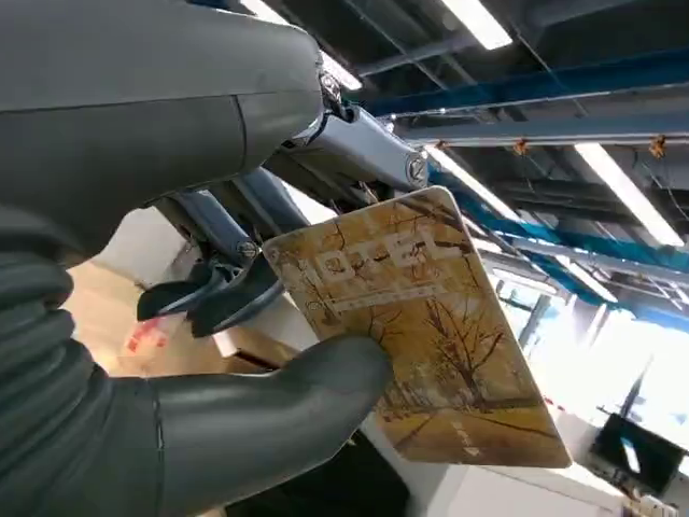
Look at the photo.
Q: For this image, determine the depth of the surface at (x=116, y=252). Use cm. Return JSON.
A: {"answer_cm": 145.0}
Q: Tell me the distance from the viewpoint to the surface at (x=517, y=479). Use cm. Return JSON.
A: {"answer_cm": 34.7}
Q: What is the distance between the surface at (x=534, y=477) and the surface at (x=116, y=252), measured point to point (cm)? Return JSON.
A: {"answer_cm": 138.3}
Q: From the camera, how far is the surface at (x=534, y=477) (cm)? Return JSON.
A: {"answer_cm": 35.2}
